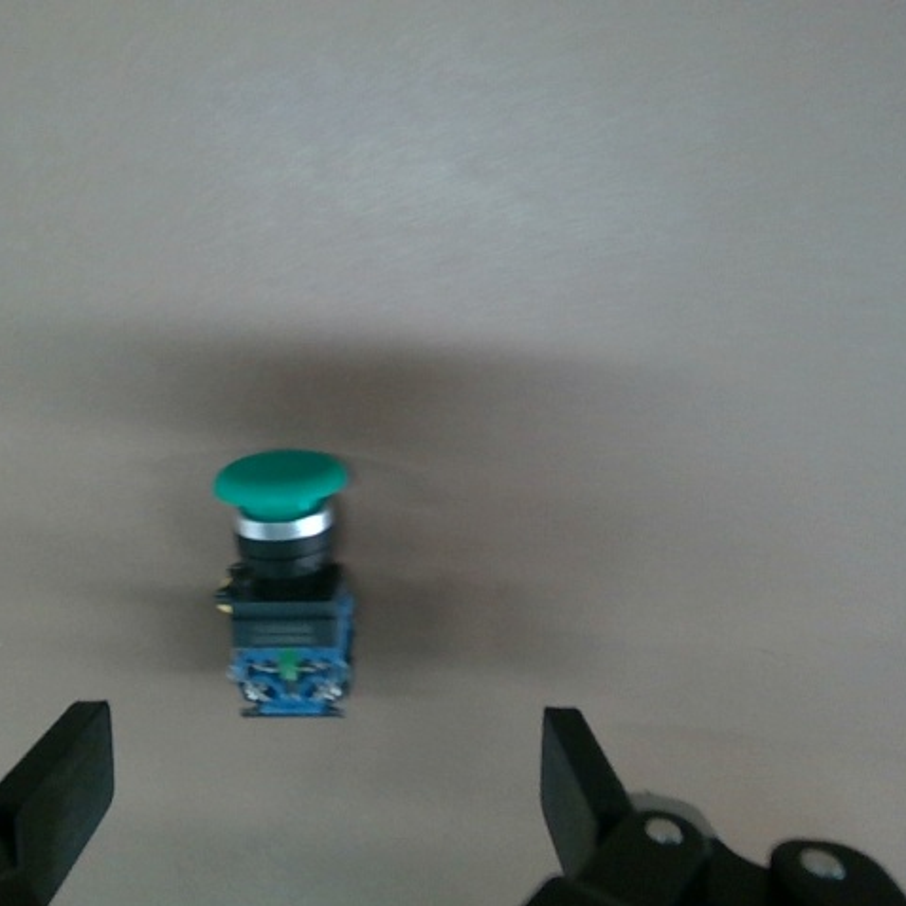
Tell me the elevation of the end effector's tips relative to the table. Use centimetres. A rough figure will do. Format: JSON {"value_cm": 8}
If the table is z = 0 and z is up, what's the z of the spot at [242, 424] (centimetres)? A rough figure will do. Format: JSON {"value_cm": 0}
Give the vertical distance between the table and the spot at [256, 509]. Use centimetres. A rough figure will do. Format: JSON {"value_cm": 2}
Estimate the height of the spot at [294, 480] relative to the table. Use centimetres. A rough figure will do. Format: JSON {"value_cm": 2}
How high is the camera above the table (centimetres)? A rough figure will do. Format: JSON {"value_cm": 23}
